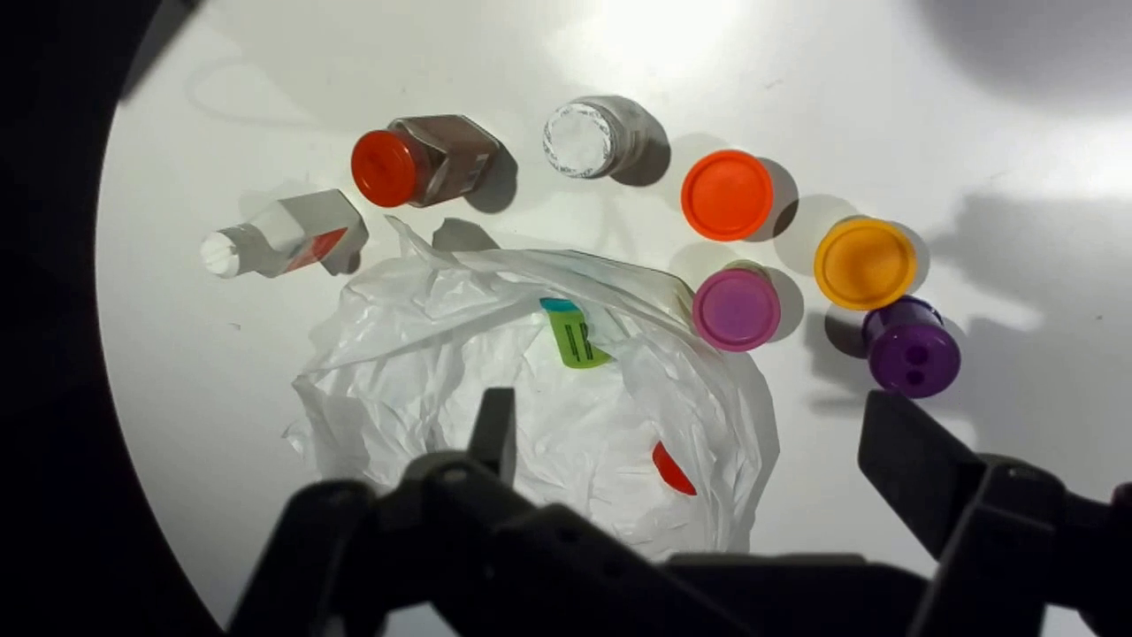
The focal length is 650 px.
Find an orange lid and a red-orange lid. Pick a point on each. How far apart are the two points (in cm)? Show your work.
Orange lid: at (729, 188), depth ≈ 37.1 cm
Red-orange lid: at (383, 165), depth ≈ 37.0 cm
Difference in the image plane ≈ 19.8 cm
Depth difference = 37.1 - 37.0 = 0.1 cm
Distance = sqrt(difference in the image plane^2 + depth difference^2) = sqrt(19.8^2 + 0.1^2) = 19.8 cm
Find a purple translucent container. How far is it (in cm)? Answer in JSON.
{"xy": [914, 348], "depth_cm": 35.5}
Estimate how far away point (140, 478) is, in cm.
74.0
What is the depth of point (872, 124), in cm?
38.0
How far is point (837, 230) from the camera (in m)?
0.354
